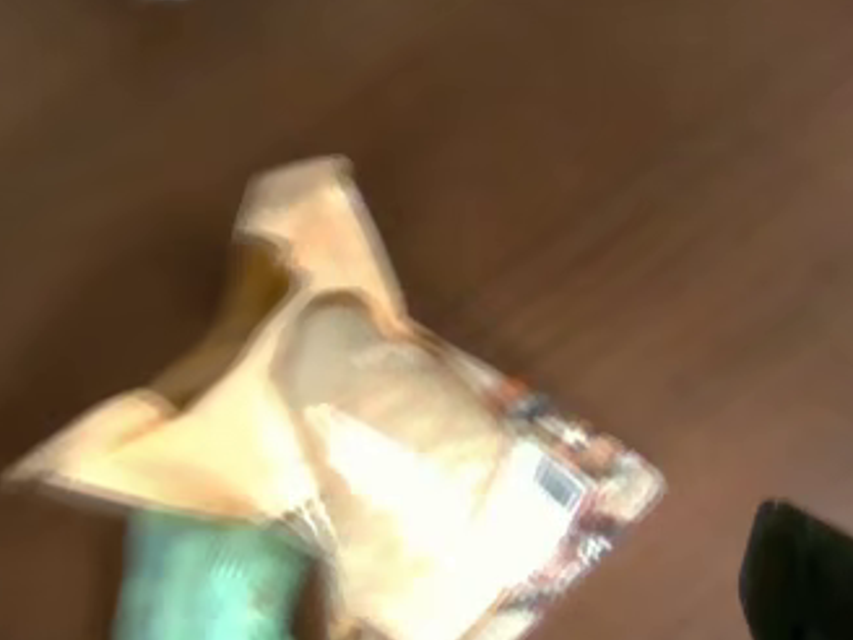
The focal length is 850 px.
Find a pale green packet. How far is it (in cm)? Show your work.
Position in the image: (211, 584)
Endpoints: (118, 615), (290, 639)
Apparent size = √((290 - 118)² + (639 - 615)²) = 174 px
Physical size ≈ 6.7 cm
Depth = focal length × physical size / apparent size = 850 × 6.7 / 174 = 32.7 cm
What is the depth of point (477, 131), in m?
0.410
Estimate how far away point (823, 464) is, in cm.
33.1
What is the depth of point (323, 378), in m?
0.297
